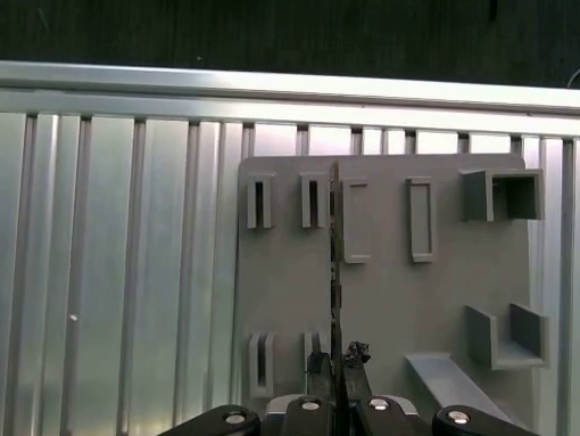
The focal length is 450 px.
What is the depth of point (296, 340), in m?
0.32
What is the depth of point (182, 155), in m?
0.33
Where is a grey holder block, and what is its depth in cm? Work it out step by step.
Location: (523, 350)
Endpoints: (467, 336), (547, 336)
Size in the image = 547 - 467 = 80 px
Physical size: about 5.0 cm
Depth = focal length * physical size / size in the image = 450 * 5.0 / 80 = 28.1 cm
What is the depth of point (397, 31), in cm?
115.7
